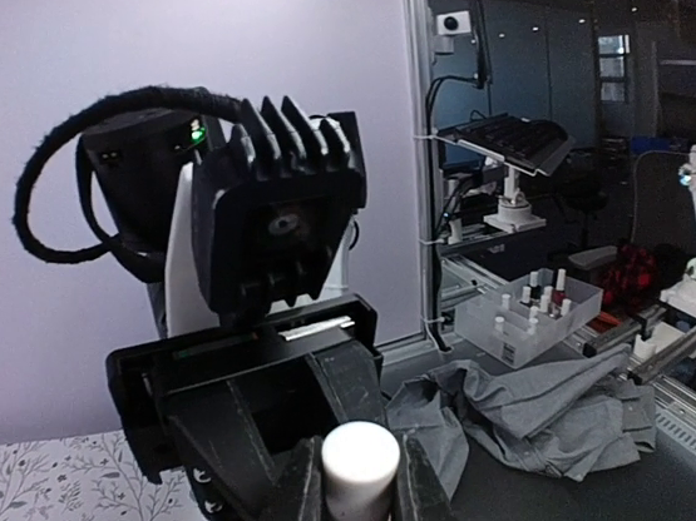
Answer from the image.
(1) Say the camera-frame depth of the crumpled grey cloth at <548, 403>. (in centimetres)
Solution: Depth: 50.4 cm.
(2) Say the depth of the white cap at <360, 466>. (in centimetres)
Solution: Depth: 7.6 cm.
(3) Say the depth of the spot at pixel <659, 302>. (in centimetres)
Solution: Depth: 75.1 cm.
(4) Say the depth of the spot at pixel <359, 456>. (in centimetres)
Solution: Depth: 7.8 cm.
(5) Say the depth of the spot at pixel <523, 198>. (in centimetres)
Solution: Depth: 126.8 cm.
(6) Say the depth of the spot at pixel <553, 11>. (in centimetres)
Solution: Depth: 318.9 cm.
